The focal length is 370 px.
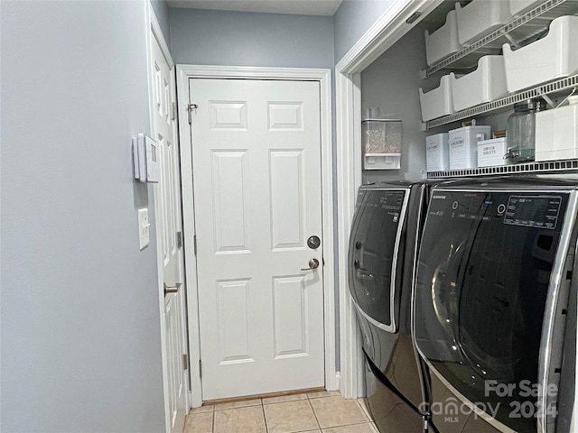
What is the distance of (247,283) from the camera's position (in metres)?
2.44

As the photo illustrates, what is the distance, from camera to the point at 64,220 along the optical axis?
2.22 feet

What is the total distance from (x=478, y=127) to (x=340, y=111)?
79 cm

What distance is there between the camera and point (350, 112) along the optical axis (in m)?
2.31

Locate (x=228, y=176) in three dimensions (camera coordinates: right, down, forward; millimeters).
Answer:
(-379, -254, 2357)

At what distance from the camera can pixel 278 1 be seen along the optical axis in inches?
84.4

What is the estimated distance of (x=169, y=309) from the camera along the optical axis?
1.88 meters

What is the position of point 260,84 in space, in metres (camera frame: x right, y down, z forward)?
(-0.18, -0.83, 2.34)

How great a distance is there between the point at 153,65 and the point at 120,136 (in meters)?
0.62

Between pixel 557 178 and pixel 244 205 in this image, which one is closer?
pixel 557 178

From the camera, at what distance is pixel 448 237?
135 centimetres

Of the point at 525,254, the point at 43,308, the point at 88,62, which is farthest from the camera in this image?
the point at 525,254

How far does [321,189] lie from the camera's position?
8.05 feet

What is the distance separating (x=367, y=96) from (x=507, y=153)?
0.94m

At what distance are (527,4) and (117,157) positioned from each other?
1697 mm

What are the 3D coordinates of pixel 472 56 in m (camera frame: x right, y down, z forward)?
(1.06, -0.92, 2.14)

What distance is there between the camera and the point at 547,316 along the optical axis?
90 centimetres

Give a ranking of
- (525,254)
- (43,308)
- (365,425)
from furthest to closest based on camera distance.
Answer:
(365,425) → (525,254) → (43,308)

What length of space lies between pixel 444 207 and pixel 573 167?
53 centimetres

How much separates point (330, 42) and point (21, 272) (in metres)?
2.29

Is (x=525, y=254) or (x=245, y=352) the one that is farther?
(x=245, y=352)

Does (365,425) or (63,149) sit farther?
(365,425)

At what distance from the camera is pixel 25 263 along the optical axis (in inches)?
21.3
